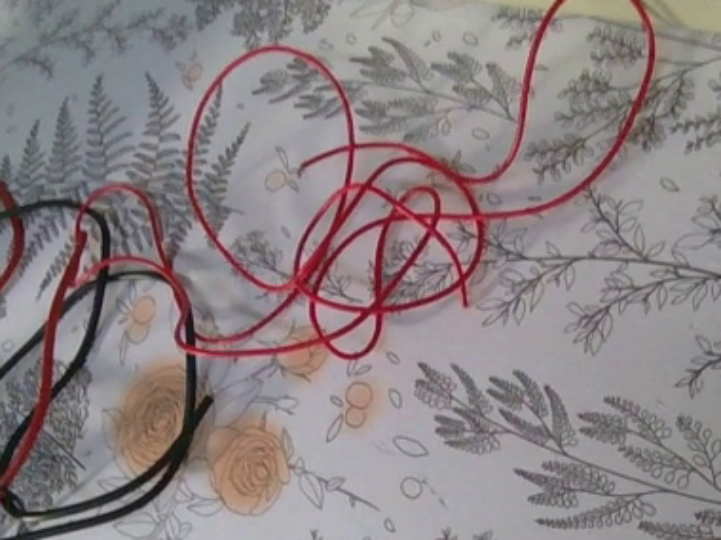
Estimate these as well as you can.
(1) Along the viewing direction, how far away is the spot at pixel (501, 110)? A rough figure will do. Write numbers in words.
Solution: twenty-three centimetres
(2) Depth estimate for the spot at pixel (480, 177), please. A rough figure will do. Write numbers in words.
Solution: twenty-two centimetres
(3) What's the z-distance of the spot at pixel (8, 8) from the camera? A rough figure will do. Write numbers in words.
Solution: forty centimetres
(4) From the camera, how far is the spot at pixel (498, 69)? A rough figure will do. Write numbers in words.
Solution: twenty-three centimetres
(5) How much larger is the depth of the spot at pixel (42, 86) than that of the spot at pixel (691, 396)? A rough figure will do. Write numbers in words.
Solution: nineteen centimetres
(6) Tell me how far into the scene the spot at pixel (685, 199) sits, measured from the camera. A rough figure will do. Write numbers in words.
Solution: nineteen centimetres
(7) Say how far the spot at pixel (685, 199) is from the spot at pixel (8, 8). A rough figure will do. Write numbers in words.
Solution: thirty-five centimetres
